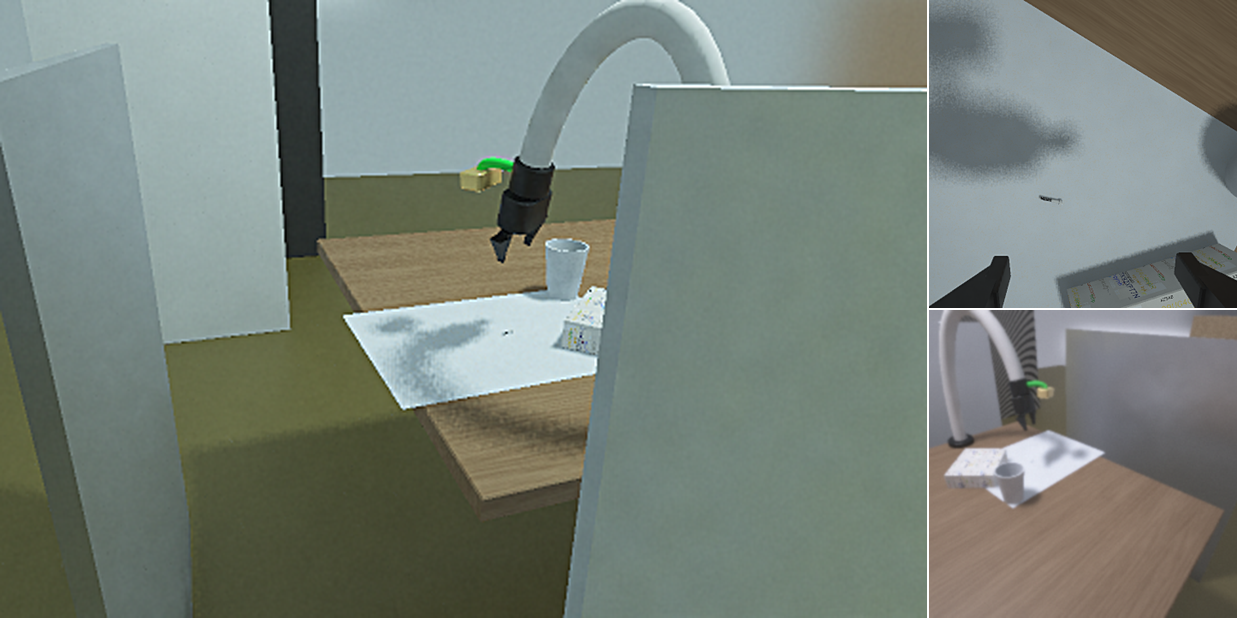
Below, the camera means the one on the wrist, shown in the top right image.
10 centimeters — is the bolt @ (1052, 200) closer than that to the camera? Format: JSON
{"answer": false}
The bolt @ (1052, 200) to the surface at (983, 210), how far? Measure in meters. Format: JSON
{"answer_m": 0.062}
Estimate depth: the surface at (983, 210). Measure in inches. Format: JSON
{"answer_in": 8.0}
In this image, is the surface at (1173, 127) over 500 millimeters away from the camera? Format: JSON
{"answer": false}
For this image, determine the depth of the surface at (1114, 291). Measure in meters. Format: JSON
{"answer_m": 0.207}
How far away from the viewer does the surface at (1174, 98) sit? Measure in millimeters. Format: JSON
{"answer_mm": 237}
